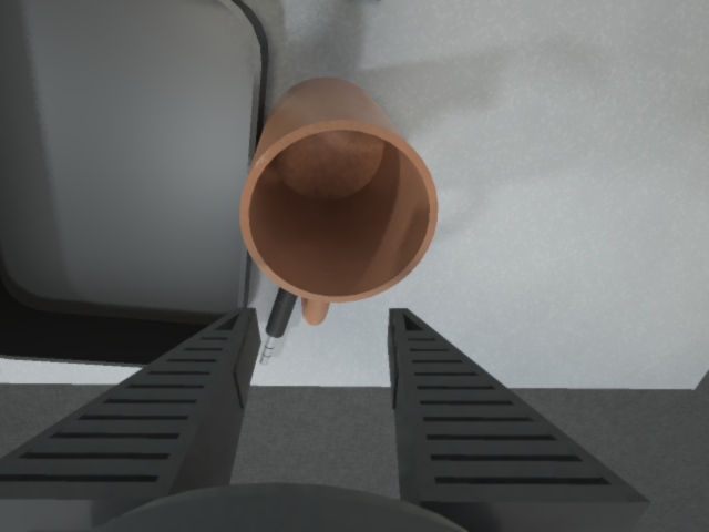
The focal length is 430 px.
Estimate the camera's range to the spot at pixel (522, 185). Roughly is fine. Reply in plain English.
Close to 261 millimeters.
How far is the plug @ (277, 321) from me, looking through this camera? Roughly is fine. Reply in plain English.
I'd say 278 millimeters.
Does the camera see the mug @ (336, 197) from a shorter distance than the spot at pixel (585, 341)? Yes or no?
Yes.
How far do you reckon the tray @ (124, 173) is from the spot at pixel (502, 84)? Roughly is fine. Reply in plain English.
~209 millimeters
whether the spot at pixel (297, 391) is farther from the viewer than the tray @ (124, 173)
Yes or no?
Yes.
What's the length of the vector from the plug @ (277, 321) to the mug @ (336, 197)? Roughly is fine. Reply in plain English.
Estimated: 91 millimeters.
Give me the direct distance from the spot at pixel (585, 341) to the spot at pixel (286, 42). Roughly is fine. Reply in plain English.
Roughly 301 millimeters.
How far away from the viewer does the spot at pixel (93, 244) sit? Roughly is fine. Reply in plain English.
Looks like 248 millimeters.
